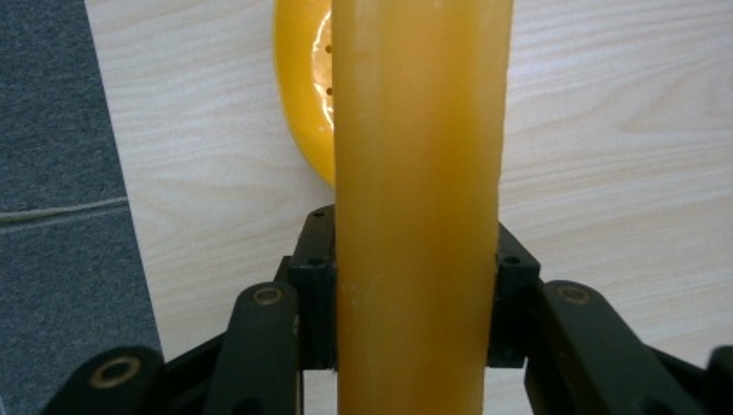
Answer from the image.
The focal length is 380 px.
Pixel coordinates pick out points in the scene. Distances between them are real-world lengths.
How far are pixel x=462, y=213 and pixel x=241, y=199 from each other? A rough figure will do.
about 161mm

Give the pixel coordinates of a grey floor.
x=59, y=215

What's the camera depth reading for pixel x=395, y=132? A rough figure will do.
about 65mm

